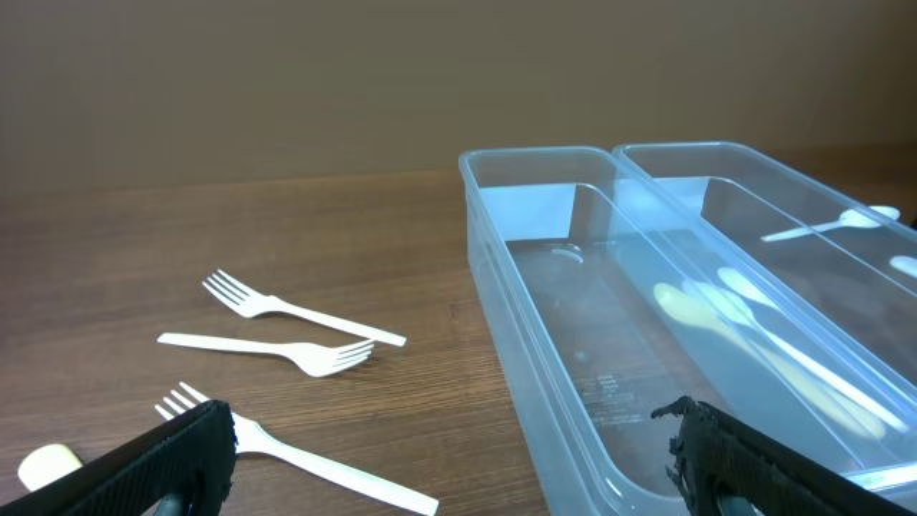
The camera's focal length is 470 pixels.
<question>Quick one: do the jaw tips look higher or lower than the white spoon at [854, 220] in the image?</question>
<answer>The jaw tips are lower in the image.</answer>
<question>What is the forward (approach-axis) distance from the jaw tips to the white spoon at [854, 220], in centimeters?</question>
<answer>Approximately 23.1 centimeters.</answer>
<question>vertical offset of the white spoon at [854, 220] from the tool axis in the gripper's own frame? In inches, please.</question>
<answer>Move 1.8 inches down.</answer>
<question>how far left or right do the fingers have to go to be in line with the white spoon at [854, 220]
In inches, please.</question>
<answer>My estimate is 10.9 inches to the right.</answer>
